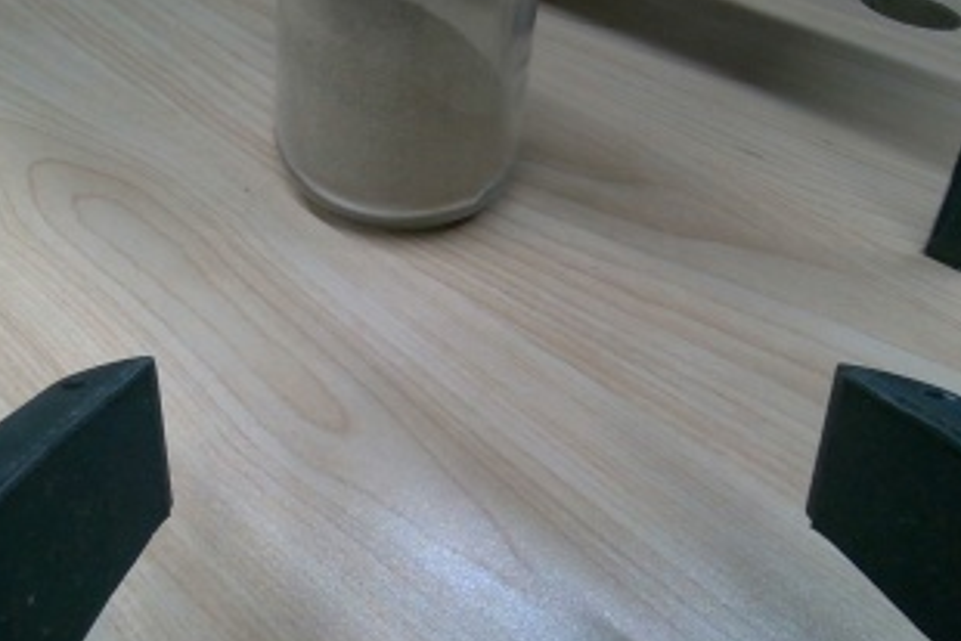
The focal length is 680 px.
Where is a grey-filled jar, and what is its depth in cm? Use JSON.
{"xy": [407, 94], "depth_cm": 15.2}
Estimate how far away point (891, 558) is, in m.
0.080
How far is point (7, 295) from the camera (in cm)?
15.0
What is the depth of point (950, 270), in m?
0.186
